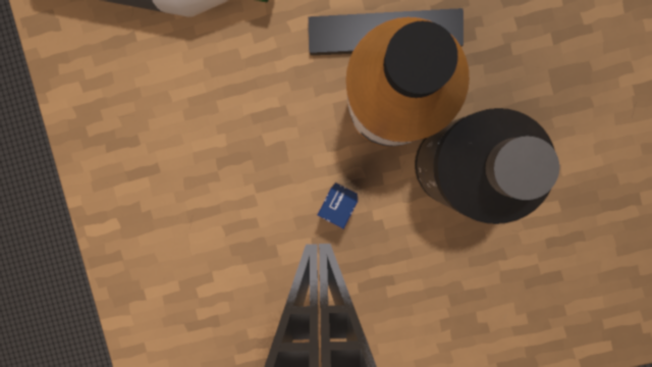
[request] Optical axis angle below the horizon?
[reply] 85 deg
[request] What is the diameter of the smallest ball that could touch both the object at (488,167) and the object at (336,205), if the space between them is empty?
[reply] 4.9 cm
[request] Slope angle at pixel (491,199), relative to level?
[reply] 54 deg
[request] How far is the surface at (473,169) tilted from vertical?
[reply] 37 deg
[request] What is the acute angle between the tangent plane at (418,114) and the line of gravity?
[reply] 32 deg
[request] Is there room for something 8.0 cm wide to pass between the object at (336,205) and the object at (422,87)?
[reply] No
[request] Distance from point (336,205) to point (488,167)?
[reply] 10.4 cm
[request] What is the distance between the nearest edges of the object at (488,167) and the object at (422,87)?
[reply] 0.5 cm
